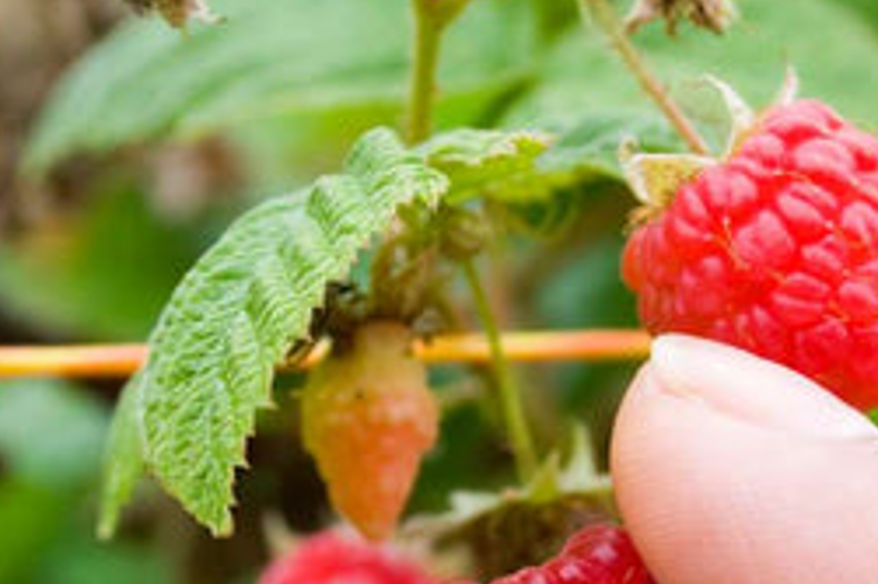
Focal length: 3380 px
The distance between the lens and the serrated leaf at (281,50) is 27 centimeters.
